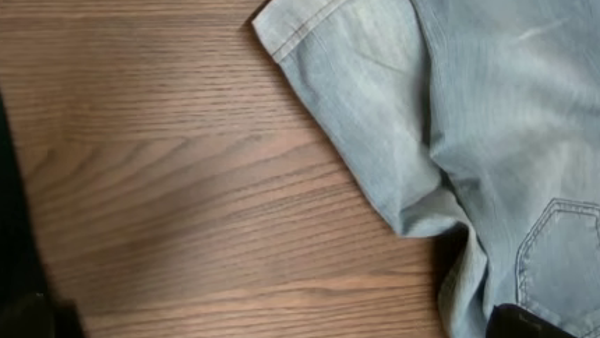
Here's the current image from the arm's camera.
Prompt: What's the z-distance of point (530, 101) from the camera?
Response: about 41.3 cm

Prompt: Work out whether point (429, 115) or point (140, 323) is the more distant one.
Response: point (429, 115)

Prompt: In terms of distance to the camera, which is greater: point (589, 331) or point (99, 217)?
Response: point (589, 331)

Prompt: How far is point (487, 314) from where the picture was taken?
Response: about 39.2 cm

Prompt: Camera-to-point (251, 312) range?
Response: about 35.7 cm

